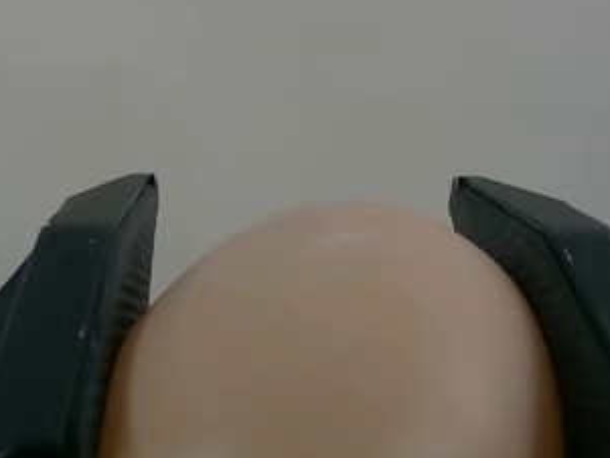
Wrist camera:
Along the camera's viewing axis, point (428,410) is 6.4 cm out.
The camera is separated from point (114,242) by 7.3 cm.
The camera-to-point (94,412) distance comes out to 6.4 cm.
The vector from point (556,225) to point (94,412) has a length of 4.6 cm.
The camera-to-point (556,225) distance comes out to 7.8 cm.
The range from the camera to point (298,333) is 6.8 cm.
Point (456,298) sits 7.1 cm from the camera.
